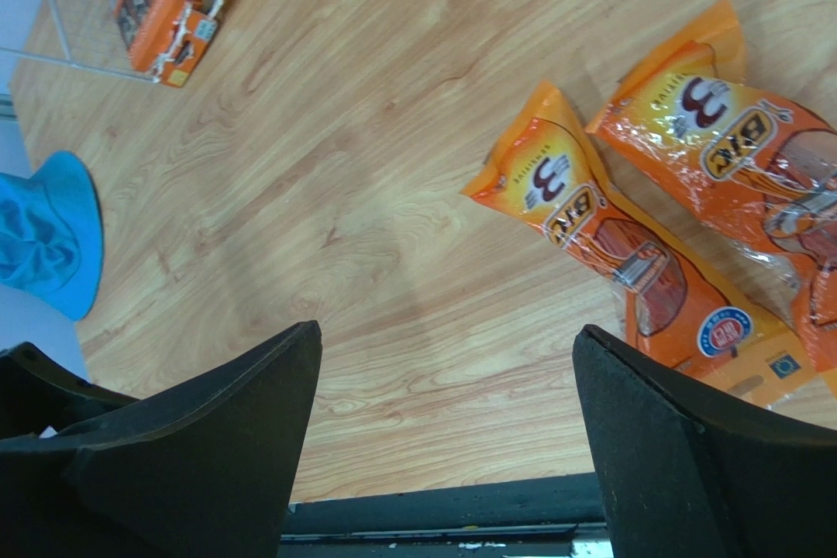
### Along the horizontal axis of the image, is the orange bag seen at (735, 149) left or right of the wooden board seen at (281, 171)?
Right

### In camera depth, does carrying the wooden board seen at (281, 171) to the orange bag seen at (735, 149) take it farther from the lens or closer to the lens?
Closer

